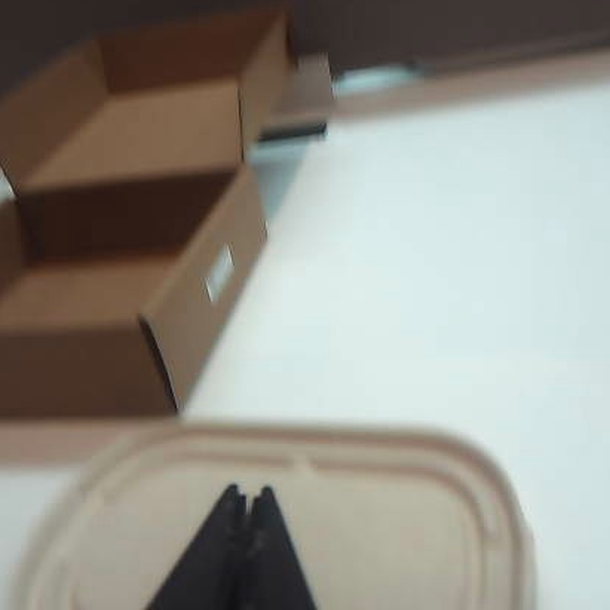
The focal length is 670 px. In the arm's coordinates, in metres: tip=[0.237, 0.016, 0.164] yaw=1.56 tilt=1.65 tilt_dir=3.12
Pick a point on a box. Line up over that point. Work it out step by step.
Box: pixel (83, 302)
Going straight down, the gripper lands: below the image
Offset right in the image ≈ -0.193 m
Offset up in the image ≈ 0.340 m
Image right, in the arm's axes = (cos(yaw), sin(yaw)) = (cos(1.56), sin(1.56)) = (0.011, 1.000)
Image up, in the arm's axes = (-sin(yaw), cos(yaw)) = (-1.000, 0.011)
Move = offset right · image right + offset up · image up = -0.193 · (0.011, 1.000) + 0.340 · (-1.000, 0.011) = (-0.342, -0.189) m
Goal = tip + move = (0.237, 0.016) + (-0.342, -0.189) = (-0.105, -0.173) m
Distance to move = √((-0.342)² + (-0.189)²) = 0.391 m
Lined up already (within 0.02 m)? 0.391 ≥ 0.02, so no
